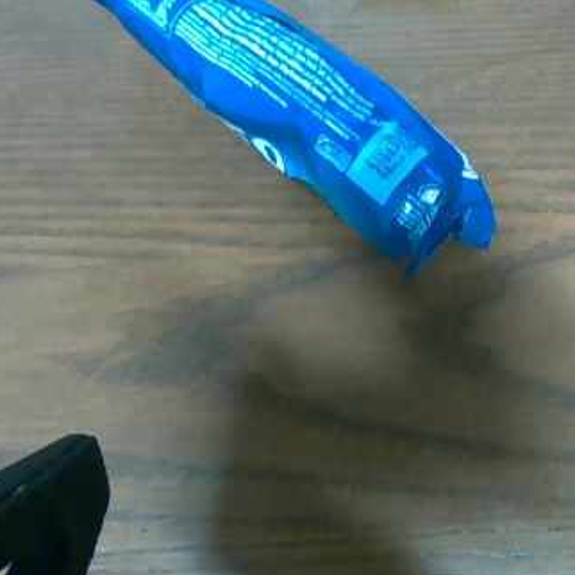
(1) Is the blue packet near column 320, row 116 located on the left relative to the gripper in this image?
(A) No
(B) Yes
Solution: (B) Yes
